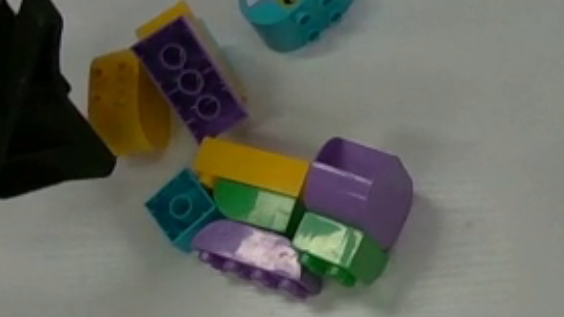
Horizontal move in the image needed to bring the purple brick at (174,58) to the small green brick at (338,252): right.
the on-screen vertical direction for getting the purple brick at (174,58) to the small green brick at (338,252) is down
